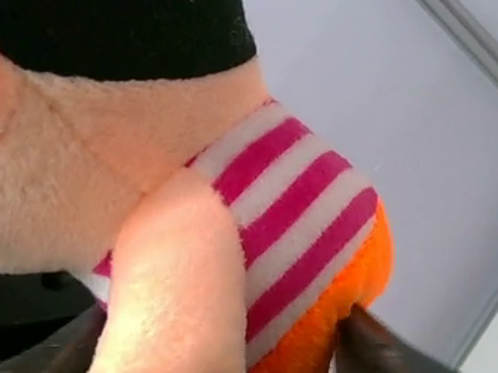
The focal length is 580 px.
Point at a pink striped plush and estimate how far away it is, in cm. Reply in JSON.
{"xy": [299, 202], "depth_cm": 11.7}
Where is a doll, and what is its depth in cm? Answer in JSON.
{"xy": [15, 64], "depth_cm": 8.9}
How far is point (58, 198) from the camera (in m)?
0.102
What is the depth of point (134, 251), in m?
0.105
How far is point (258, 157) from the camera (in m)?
0.115
